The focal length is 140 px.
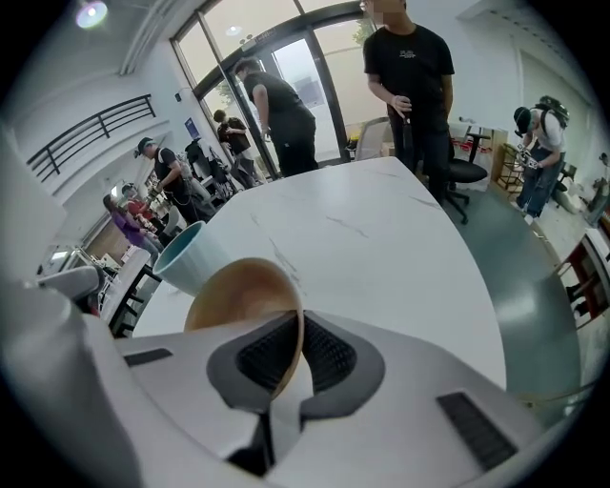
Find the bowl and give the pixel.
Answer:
(242,306)

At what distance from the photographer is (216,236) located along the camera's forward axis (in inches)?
15.25

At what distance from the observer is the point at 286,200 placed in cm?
38.6

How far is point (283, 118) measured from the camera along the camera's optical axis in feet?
3.051

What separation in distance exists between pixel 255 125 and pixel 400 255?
327.6 centimetres

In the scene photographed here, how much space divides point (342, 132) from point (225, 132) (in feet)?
6.668

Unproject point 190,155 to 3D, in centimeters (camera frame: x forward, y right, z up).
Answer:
(231.9, -238.9, 178.3)

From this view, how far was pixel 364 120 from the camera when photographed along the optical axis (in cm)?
180.6

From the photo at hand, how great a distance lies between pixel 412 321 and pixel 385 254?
89mm

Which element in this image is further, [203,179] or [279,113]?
[203,179]

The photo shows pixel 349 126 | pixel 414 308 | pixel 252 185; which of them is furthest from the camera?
pixel 252 185

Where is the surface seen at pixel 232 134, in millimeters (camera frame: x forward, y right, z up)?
(2082, -1266, 1883)

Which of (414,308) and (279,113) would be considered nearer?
(414,308)

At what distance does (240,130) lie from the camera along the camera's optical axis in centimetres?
210.3

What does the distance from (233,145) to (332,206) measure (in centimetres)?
287.3

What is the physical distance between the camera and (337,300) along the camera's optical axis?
15.7 cm

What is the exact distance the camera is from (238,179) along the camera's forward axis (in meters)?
2.479

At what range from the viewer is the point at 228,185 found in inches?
117.00

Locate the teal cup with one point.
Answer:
[190, 259]
